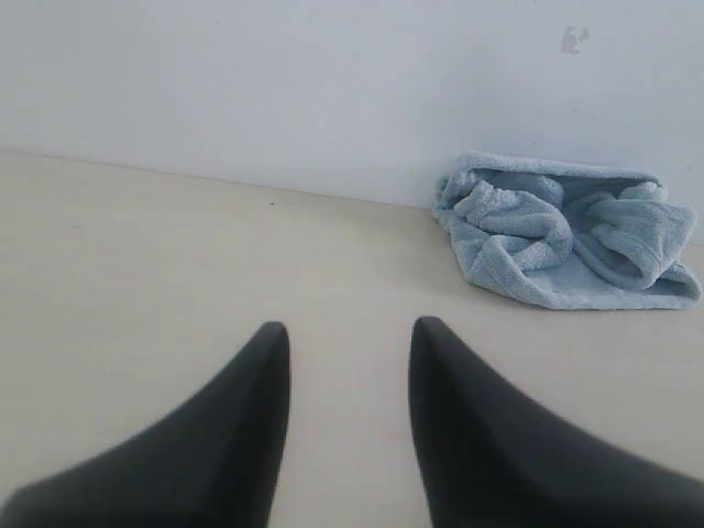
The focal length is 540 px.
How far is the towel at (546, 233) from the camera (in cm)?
55.6
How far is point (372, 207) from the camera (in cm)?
68.9
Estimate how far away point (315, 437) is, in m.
0.345
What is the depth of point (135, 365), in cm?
37.5
